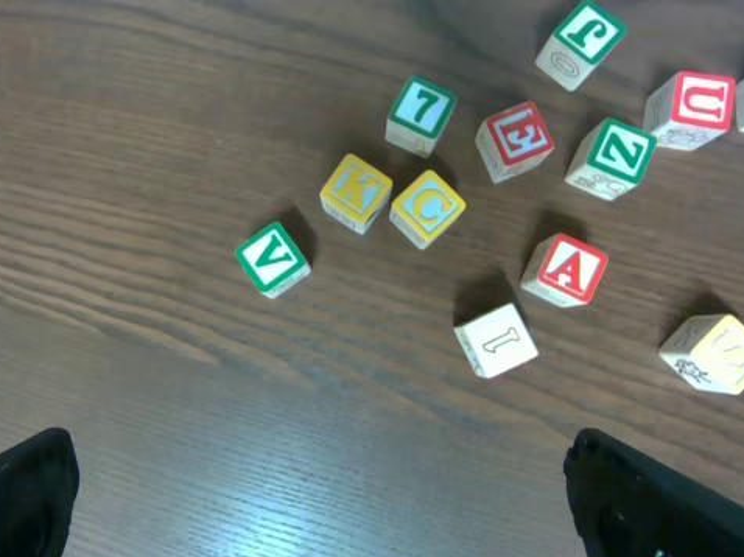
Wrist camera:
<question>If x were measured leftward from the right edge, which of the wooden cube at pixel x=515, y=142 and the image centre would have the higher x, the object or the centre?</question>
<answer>the centre</answer>
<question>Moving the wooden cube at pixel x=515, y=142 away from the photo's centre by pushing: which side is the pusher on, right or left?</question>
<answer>left</answer>
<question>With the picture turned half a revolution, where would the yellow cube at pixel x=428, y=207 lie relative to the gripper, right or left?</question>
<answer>left</answer>
